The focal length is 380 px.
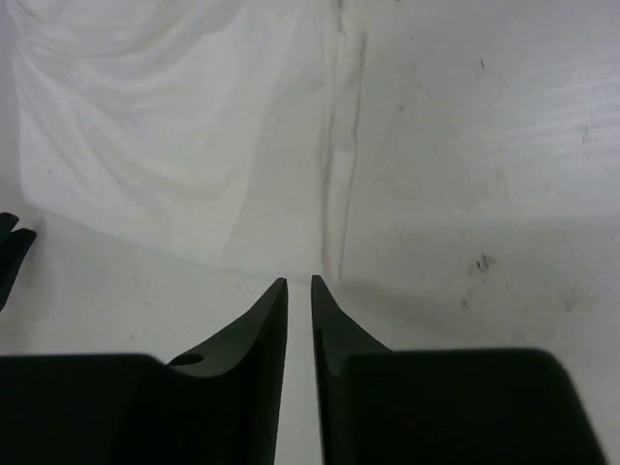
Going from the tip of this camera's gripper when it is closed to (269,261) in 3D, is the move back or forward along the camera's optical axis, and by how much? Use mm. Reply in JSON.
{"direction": "forward", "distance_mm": 69}

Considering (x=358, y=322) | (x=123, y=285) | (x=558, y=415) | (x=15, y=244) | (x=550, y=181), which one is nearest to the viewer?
(x=558, y=415)

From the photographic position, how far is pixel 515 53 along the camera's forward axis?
14.4 centimetres

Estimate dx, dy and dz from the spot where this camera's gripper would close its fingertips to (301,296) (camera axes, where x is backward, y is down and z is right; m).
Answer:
(-0.058, 0.014, 0.000)

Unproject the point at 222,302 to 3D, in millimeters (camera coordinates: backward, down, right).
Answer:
(-241, 42, -56)

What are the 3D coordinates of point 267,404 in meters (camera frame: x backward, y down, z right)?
(-0.089, 0.039, -0.010)

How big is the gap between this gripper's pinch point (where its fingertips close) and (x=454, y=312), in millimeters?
70

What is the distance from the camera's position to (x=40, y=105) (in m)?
0.351

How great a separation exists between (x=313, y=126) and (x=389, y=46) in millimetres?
51

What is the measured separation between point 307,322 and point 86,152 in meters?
0.242

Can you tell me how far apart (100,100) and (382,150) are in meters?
0.241

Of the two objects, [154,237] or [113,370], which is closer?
[113,370]

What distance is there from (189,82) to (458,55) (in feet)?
0.538

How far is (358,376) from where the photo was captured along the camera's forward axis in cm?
3.3

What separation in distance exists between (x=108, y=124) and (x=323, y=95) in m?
0.193

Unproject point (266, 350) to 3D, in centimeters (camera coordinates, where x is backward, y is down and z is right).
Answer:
(-8.9, 2.7, -1.0)

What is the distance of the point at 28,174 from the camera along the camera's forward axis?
0.375 metres

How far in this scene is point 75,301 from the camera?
0.346 meters

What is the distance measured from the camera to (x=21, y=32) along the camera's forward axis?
0.358 metres

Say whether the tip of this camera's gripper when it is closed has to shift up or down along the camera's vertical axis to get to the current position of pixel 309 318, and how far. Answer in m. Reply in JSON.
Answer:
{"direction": "down", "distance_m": 0.025}

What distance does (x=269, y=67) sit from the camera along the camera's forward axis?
206mm

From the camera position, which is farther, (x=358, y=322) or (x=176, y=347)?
(x=176, y=347)

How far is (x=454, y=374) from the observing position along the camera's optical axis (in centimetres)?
3.2

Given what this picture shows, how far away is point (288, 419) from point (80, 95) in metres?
0.298

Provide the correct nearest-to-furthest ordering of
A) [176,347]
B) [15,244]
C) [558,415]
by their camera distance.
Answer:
[558,415] < [176,347] < [15,244]

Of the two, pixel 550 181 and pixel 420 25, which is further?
pixel 420 25

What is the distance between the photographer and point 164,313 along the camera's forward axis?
0.898 ft
